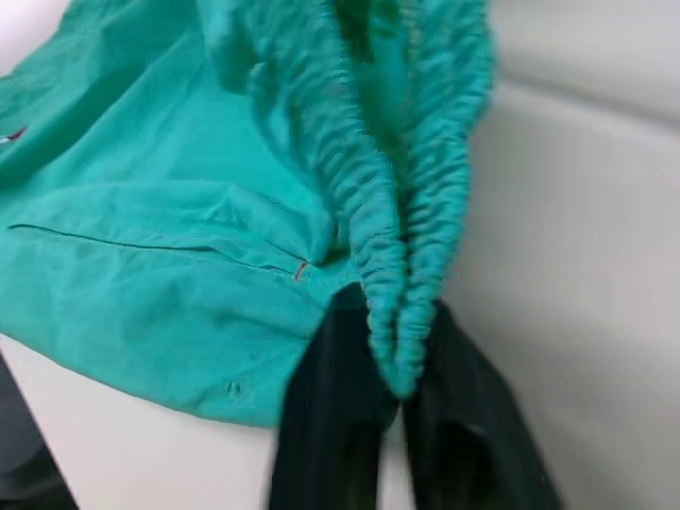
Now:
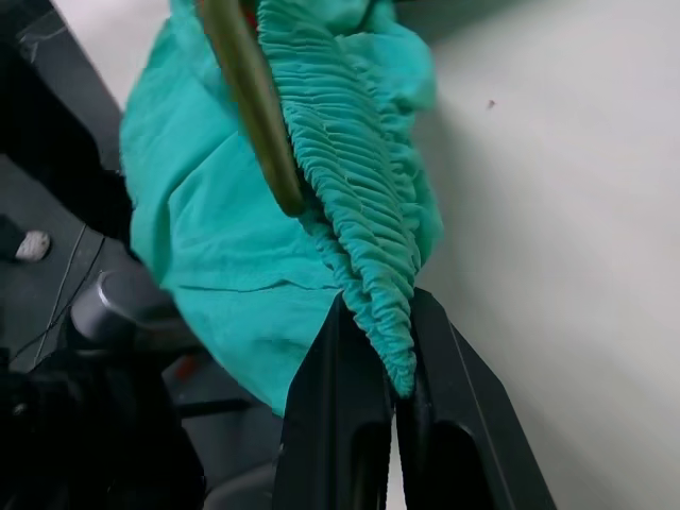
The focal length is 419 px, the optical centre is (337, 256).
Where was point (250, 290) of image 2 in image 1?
moved
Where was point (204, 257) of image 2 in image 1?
moved
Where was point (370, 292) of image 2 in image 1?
moved
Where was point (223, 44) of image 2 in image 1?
moved
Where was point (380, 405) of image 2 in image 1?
on the gripper
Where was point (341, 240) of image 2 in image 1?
moved
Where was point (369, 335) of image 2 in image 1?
on the gripper
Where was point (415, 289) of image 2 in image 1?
on the gripper
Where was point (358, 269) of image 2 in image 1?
moved
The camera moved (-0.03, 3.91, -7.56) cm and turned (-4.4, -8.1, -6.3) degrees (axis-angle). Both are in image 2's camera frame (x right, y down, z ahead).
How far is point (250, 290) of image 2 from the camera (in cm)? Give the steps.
In image 1: it moved, so can't triangulate
Depth by eye ≈ 13.8 cm
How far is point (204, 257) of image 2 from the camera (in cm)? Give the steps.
In image 1: it moved, so can't triangulate
Depth by eye ≈ 15.1 cm
